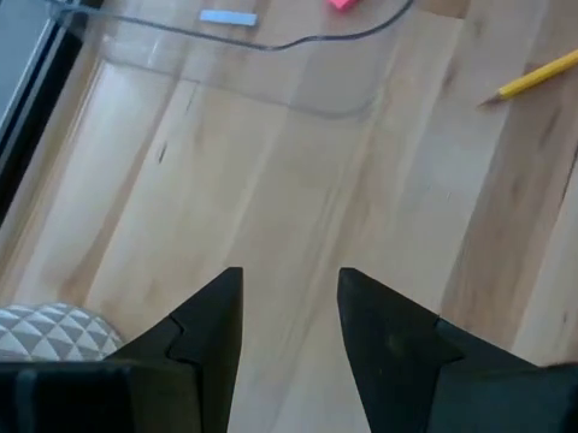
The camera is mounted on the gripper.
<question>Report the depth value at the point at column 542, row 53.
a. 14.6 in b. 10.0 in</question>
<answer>b. 10.0 in</answer>
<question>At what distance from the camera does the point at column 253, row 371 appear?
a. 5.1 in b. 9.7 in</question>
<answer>b. 9.7 in</answer>
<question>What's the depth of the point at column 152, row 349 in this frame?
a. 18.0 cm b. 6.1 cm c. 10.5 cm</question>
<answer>b. 6.1 cm</answer>
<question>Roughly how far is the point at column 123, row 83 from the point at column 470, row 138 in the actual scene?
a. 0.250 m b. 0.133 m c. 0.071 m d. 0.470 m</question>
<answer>a. 0.250 m</answer>
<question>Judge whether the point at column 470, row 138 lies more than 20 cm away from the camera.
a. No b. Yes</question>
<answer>b. Yes</answer>
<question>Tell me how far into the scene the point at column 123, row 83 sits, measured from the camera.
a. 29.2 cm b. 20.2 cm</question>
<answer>a. 29.2 cm</answer>
